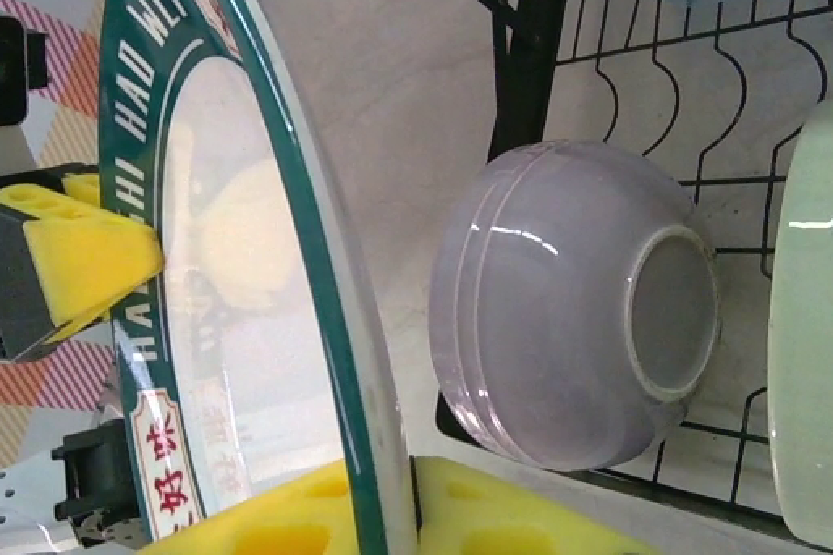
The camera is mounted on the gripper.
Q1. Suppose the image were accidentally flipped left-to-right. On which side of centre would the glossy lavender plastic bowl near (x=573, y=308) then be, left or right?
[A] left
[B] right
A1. A

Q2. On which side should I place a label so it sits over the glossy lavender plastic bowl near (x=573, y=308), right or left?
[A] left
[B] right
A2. B

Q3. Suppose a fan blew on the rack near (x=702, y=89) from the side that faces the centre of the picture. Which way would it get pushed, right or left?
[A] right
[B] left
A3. A

